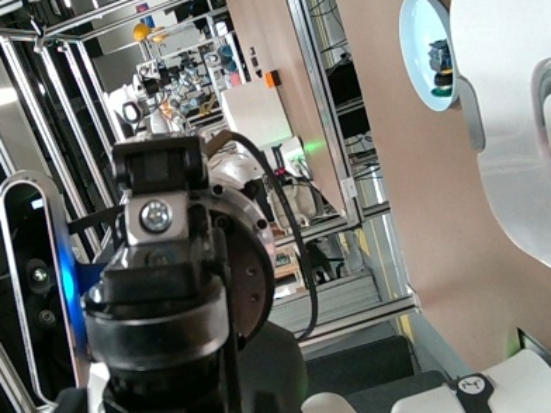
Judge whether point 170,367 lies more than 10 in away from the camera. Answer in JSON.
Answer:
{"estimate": false}
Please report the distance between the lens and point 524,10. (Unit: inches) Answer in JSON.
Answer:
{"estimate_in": 14.2}
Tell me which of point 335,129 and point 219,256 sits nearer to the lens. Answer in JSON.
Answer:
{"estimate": "point 219,256"}
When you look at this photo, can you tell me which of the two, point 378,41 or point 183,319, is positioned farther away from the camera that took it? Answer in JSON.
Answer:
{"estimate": "point 378,41"}
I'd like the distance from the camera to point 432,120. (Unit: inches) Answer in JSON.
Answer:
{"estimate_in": 39.1}
